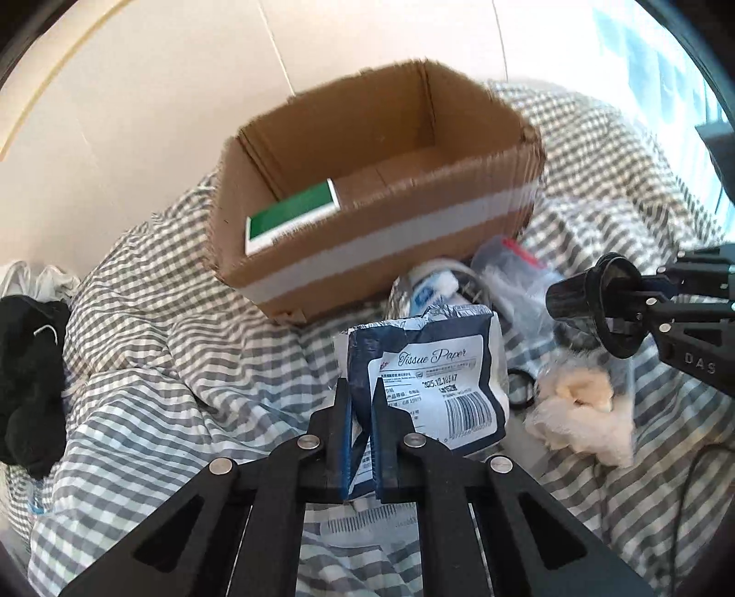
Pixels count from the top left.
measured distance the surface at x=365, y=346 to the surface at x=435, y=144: 35.1 centimetres
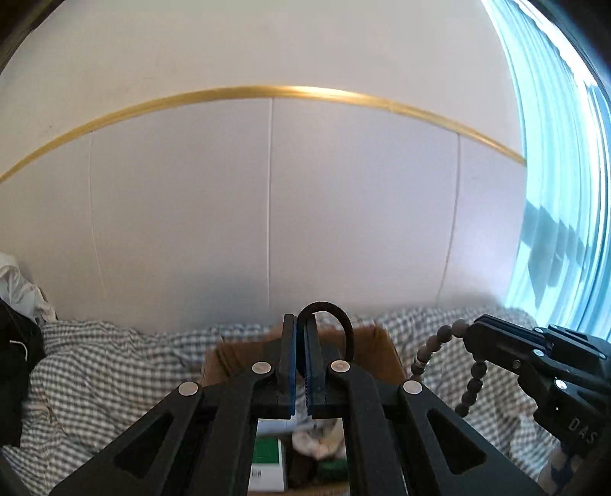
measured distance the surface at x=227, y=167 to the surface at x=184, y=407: 34.0 centimetres
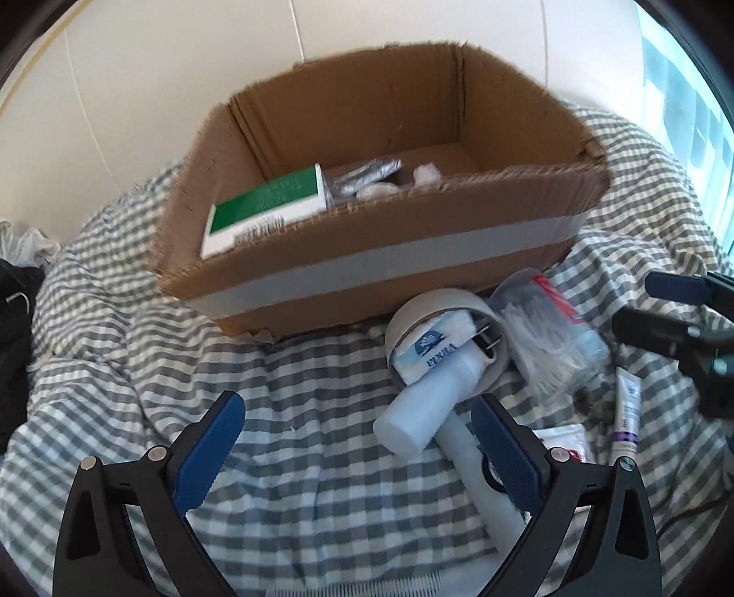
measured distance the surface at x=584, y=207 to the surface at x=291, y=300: 17.6 centimetres
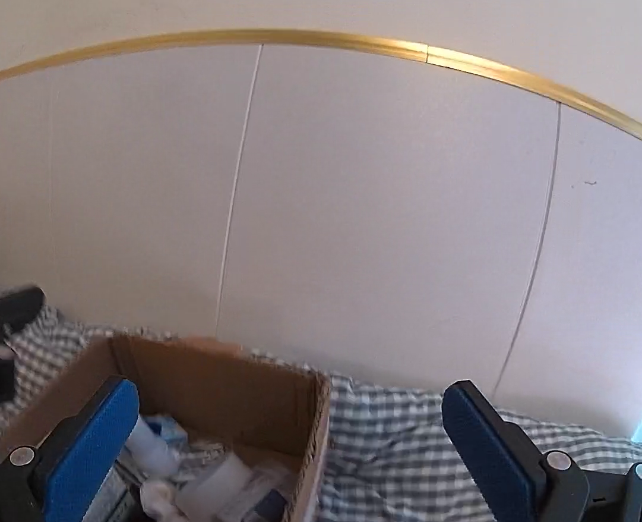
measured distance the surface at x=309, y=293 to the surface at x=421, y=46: 32.5 centimetres
